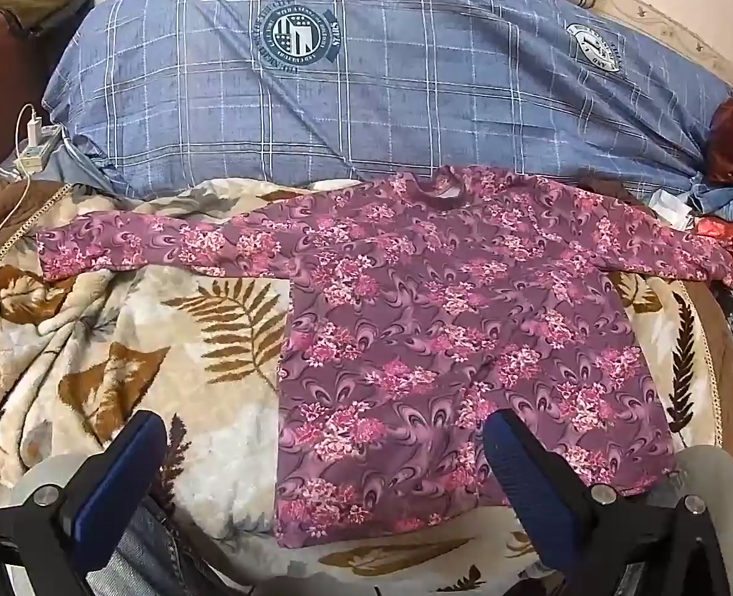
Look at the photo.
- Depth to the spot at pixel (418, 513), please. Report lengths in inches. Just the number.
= 8.4
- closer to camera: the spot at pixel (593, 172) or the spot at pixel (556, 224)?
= spot at pixel (556, 224)
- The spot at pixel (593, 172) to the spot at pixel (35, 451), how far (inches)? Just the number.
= 31.0
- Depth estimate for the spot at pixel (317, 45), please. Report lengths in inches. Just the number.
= 18.5
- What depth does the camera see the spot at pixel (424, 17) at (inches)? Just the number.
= 18.1
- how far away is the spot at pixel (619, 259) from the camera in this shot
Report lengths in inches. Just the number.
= 15.4
